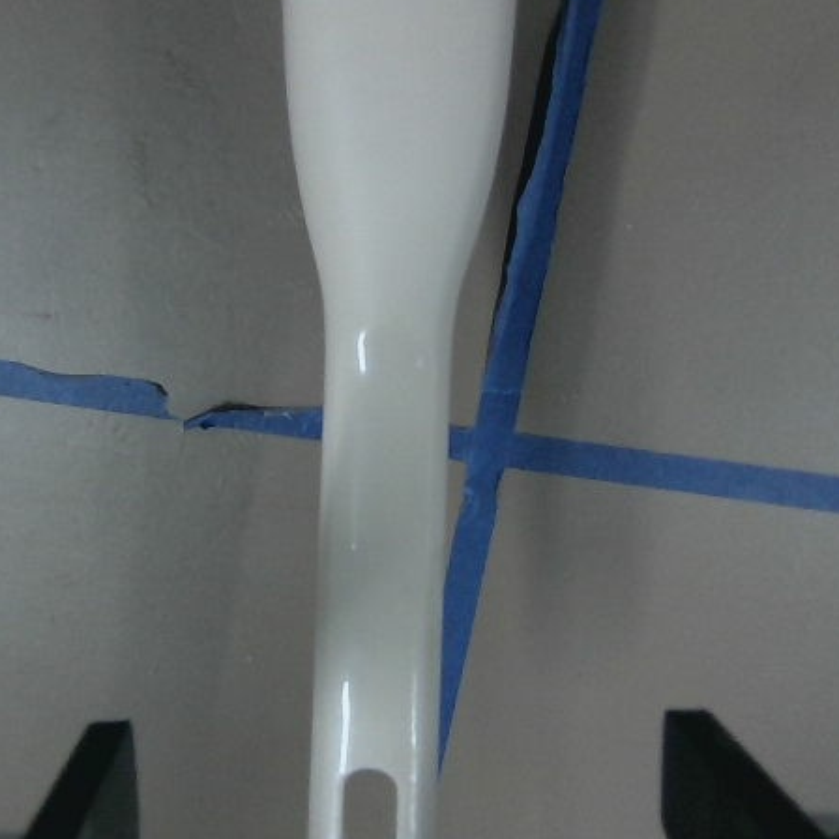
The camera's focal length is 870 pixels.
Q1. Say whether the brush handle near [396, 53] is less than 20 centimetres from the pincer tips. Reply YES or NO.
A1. YES

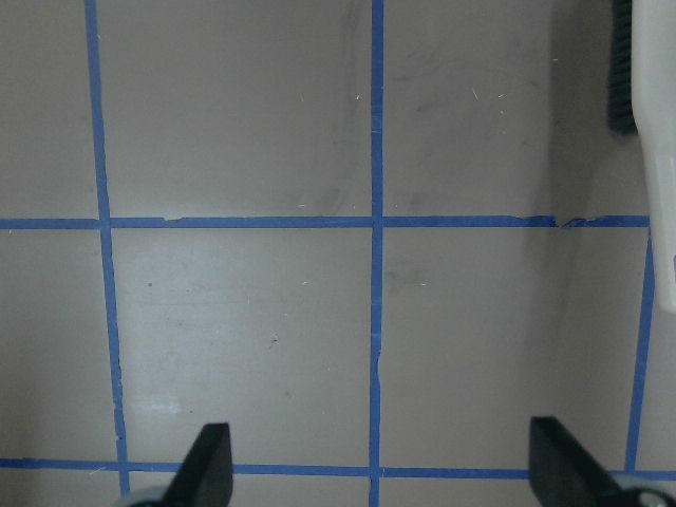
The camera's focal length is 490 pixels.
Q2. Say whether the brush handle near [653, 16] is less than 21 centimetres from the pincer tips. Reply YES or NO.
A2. NO

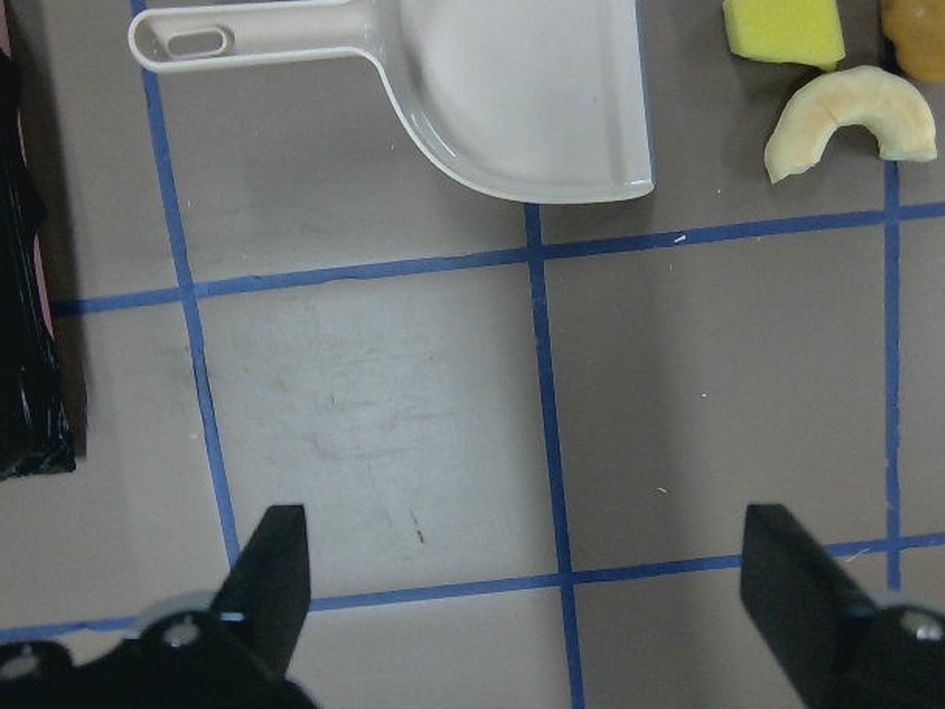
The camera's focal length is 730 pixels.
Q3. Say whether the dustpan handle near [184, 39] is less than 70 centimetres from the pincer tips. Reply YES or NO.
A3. YES

